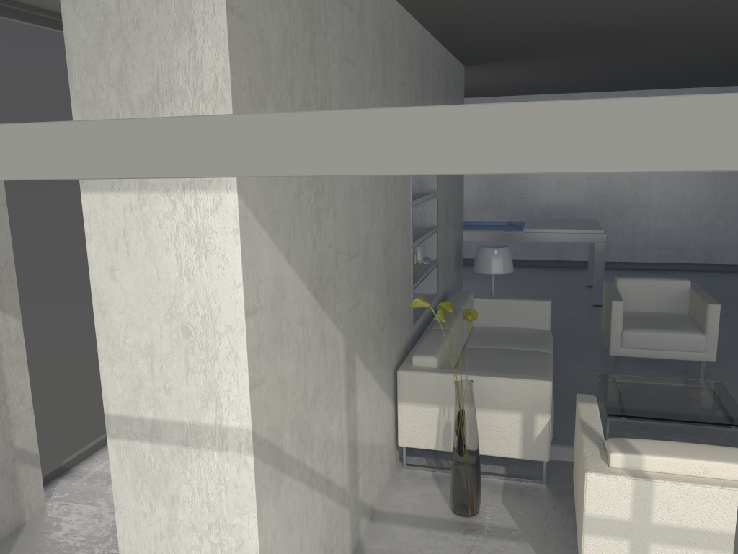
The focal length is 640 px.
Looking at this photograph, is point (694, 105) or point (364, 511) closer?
point (694, 105)

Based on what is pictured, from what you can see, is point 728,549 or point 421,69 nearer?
point 728,549

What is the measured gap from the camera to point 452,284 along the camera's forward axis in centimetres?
554

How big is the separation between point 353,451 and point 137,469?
3.52 feet

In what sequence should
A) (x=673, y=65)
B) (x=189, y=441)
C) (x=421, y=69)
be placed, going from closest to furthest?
1. (x=189, y=441)
2. (x=421, y=69)
3. (x=673, y=65)

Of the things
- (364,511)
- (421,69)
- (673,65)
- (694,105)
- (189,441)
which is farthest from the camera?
(673,65)

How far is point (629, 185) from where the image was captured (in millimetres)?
9023

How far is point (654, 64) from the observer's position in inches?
238

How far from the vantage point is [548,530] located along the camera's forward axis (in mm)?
2964

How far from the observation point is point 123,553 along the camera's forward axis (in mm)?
2005

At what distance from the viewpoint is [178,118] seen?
52 cm

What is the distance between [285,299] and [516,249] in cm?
803

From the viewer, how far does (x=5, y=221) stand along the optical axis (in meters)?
2.96

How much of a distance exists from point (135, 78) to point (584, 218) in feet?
27.7

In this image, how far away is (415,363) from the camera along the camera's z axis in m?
3.48

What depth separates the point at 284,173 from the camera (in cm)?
50

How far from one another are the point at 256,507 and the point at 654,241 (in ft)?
28.0

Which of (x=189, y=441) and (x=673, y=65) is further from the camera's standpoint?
(x=673, y=65)

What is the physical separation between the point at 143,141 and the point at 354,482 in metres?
2.50

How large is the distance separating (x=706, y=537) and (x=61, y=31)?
3.86m

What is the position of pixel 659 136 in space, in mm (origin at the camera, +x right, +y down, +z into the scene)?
(193, -93, 426)

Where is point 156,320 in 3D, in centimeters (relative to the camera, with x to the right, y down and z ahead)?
(-60, 12, 181)

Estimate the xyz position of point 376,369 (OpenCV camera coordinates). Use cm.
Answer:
(4, 45, 312)
